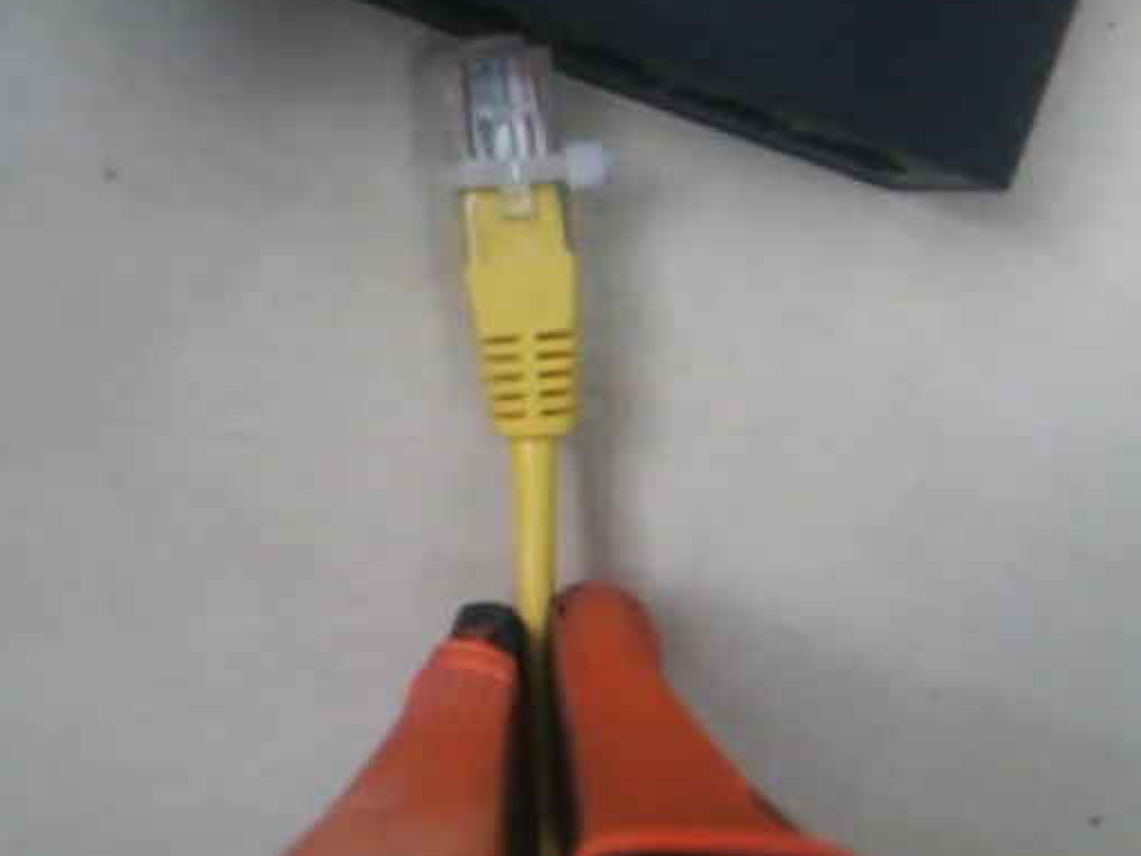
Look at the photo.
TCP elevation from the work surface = 0.6in
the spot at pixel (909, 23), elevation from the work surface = 0.9in
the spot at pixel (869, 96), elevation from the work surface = 0.9in
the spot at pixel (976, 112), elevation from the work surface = 0.9in
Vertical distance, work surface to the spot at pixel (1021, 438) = 0.0in
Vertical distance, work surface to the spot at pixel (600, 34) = 0.8in
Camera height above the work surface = 5.0in
